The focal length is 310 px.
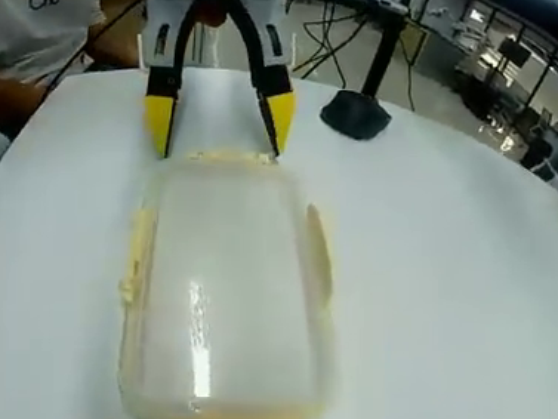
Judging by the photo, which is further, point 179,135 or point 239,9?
point 179,135

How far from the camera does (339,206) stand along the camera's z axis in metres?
0.243

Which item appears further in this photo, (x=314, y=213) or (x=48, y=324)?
(x=314, y=213)

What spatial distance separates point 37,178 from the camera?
19.2 centimetres

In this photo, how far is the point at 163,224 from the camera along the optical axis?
18.8 cm

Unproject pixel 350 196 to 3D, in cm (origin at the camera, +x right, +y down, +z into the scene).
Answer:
(5.9, -1.2, 25.6)

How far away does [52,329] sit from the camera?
0.407ft

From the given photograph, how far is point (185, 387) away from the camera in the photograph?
0.412 ft

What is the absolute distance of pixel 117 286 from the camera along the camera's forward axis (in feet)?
0.499

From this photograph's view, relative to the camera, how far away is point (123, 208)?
0.190m

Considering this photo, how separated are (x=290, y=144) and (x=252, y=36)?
0.355 feet

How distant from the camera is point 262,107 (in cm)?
22.5

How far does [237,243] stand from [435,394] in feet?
0.537

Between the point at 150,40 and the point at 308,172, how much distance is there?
0.162 m

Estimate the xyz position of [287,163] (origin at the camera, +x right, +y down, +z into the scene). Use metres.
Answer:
(0.008, -0.039, 0.262)

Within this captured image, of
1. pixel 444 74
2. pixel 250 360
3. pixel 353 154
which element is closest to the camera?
pixel 250 360

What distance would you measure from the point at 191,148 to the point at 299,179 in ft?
0.298

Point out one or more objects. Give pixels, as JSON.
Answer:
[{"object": "white T-shirt", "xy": [9, 12]}]
